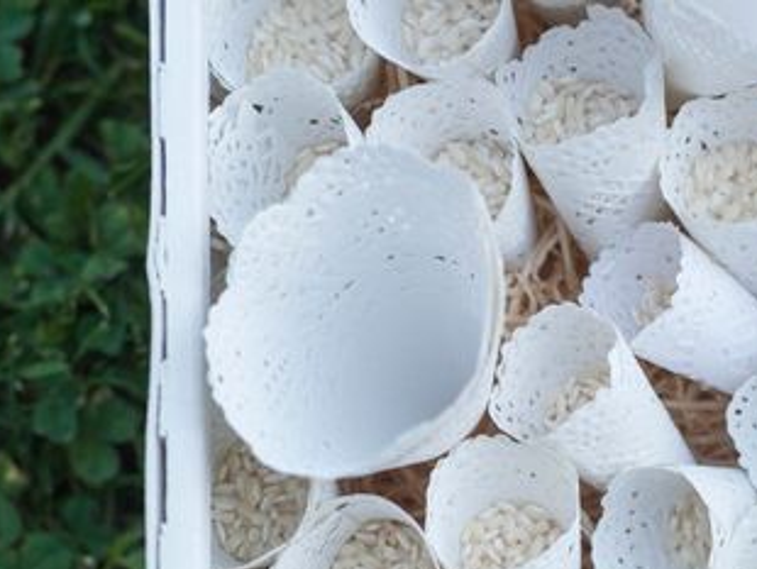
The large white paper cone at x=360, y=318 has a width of 83 millimetres.
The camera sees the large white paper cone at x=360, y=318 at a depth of 817 millimetres.
